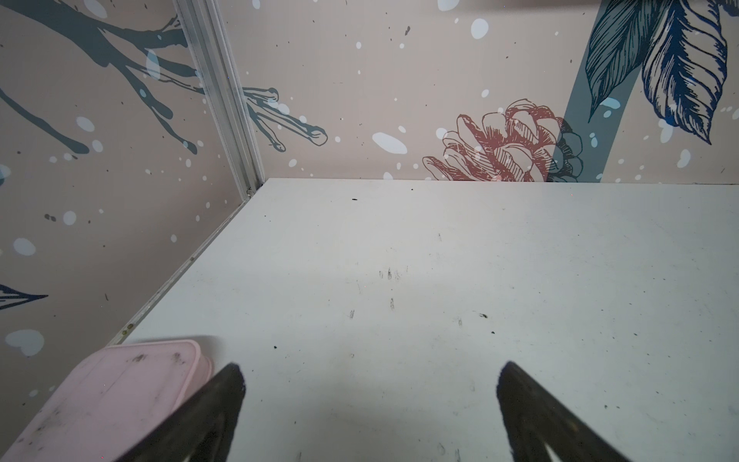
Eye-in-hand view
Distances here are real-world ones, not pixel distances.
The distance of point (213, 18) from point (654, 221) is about 66.7 cm.
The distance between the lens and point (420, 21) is 37.5 cm.
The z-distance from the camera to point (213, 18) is 38.5 cm.
